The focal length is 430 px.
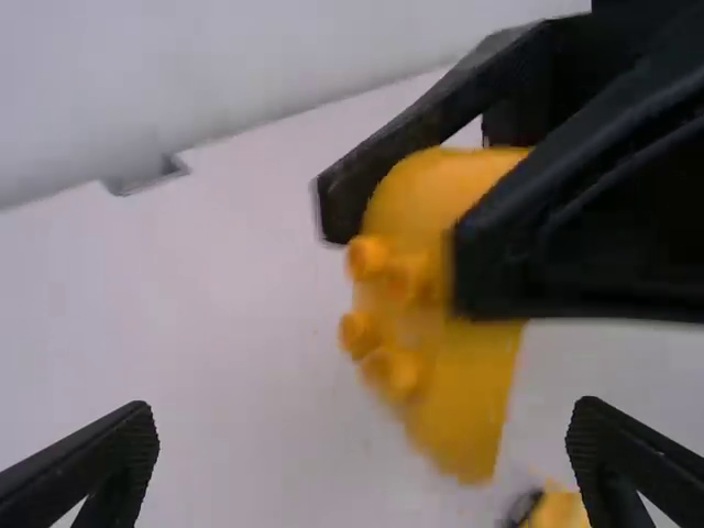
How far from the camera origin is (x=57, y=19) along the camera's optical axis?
28.4 cm

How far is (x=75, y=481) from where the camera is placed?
2.72 inches

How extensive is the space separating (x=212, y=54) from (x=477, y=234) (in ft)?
1.290

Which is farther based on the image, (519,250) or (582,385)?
(582,385)

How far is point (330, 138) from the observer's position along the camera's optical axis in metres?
0.446

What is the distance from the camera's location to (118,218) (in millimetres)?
323

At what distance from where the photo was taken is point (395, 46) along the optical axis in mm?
543

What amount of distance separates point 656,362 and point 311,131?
1.219 ft

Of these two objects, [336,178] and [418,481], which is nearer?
[336,178]

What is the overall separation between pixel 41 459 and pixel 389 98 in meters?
0.529

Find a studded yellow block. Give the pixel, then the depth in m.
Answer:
[473, 375], 0.076 m

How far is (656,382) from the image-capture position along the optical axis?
0.308 metres

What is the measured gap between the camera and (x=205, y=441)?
22.8 centimetres

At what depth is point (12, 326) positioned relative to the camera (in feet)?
0.827

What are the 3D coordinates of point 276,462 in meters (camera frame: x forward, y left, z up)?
(0.228, 0.045, -0.104)

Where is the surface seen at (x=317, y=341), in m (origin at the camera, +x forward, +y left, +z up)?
(0.281, 0.029, -0.048)

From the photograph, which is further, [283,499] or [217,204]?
[217,204]

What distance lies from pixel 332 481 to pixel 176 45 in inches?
13.69
